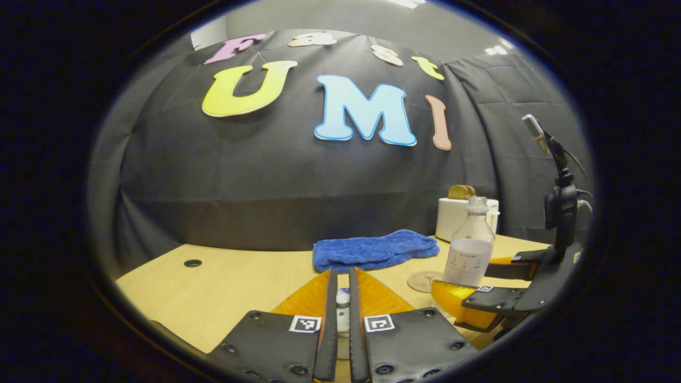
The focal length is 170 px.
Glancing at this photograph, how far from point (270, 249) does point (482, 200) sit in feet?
1.801

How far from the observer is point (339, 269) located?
1.194 feet

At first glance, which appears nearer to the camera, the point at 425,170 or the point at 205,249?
the point at 205,249

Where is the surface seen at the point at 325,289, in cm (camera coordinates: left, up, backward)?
(1.0, -7.4, -10.1)

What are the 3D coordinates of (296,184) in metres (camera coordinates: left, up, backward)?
(0.128, 0.038, -0.484)

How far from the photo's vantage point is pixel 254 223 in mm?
463

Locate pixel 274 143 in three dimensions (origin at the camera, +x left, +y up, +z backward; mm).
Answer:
(196, 179, -463)

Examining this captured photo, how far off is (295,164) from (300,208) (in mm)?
148

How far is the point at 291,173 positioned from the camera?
48.0cm

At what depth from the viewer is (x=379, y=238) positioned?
0.542 m

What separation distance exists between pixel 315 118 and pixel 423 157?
1.392 feet

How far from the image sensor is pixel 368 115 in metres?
0.526

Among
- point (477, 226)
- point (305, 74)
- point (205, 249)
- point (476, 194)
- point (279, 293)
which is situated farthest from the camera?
point (476, 194)

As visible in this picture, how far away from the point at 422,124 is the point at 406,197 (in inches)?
13.91

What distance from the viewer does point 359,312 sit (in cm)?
7.1

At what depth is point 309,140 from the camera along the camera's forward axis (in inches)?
19.22

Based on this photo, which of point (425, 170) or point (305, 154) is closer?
point (305, 154)

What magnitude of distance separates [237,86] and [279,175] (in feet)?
1.430

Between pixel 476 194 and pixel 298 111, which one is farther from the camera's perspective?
pixel 476 194

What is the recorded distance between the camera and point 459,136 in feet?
2.062

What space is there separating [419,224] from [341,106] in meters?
0.569

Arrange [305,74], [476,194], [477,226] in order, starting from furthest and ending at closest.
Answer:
[476,194], [305,74], [477,226]

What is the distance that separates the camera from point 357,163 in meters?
0.524
